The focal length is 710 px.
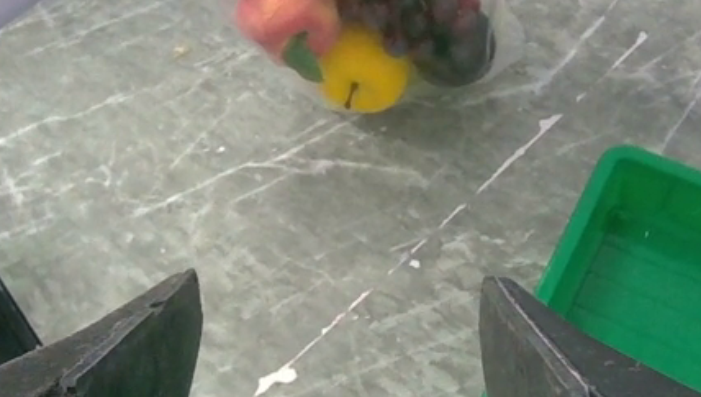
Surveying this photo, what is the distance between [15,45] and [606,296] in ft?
2.05

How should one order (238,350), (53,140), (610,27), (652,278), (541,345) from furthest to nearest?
(53,140) > (610,27) > (238,350) > (652,278) > (541,345)

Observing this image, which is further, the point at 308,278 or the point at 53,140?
the point at 53,140

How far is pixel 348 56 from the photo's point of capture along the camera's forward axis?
512 mm

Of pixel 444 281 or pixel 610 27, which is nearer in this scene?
pixel 444 281

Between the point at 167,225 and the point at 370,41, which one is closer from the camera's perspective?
the point at 370,41

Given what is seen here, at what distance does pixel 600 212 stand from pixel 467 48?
5.86 inches

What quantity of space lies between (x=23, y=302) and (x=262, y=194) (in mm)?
215

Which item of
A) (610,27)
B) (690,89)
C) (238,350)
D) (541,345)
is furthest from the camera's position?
(610,27)

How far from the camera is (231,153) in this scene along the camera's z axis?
2.049 ft

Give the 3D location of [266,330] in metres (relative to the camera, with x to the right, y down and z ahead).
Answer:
(-0.063, 0.100, 0.539)

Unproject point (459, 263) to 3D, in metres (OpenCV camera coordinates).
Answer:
(0.083, 0.049, 0.536)

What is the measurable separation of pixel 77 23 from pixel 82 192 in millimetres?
211

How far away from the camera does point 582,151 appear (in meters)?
0.56

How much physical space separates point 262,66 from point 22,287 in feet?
0.93

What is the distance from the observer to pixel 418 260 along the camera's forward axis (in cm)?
54.4

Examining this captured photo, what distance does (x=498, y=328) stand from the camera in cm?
12.5

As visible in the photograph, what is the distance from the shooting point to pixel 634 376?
0.289 feet

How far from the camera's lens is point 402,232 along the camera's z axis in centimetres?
55.7

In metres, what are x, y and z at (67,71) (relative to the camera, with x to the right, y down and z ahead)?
(-0.279, -0.126, 0.710)

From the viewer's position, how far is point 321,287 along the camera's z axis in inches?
21.54

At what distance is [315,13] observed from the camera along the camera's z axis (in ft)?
1.57

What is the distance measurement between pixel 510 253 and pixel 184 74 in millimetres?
352
